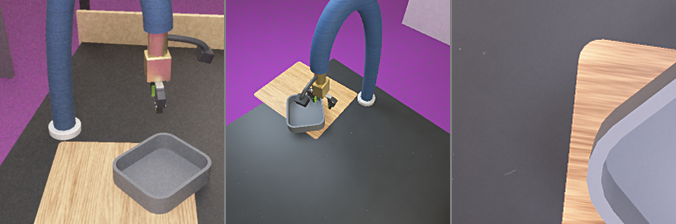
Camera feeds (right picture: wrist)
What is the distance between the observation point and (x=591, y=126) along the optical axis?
0.872 ft

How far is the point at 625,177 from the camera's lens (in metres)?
0.266

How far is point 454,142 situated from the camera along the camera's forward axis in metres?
0.281

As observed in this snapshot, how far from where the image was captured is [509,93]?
0.269 m

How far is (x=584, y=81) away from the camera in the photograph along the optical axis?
0.261 meters

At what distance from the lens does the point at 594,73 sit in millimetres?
259

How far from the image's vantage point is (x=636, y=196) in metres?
0.268

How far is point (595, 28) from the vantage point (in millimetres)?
254

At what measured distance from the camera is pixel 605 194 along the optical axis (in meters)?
0.229
